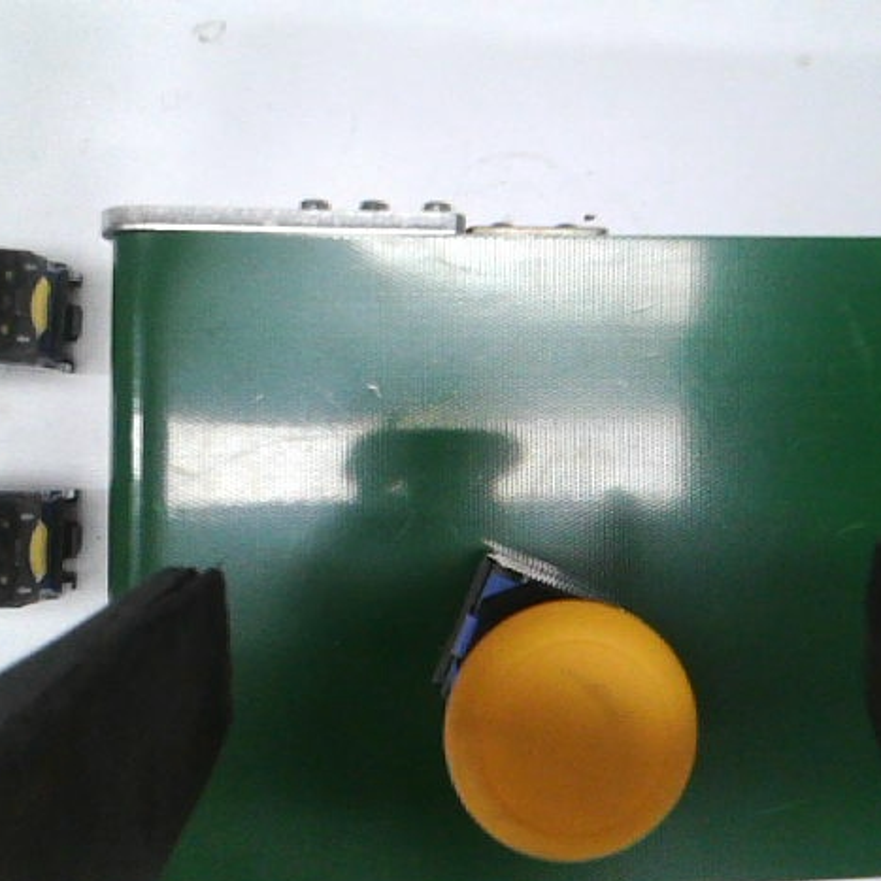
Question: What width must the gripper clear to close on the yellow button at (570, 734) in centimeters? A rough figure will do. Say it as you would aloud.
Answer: four centimetres

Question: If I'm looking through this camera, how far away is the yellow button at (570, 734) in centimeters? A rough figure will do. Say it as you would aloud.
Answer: thirteen centimetres

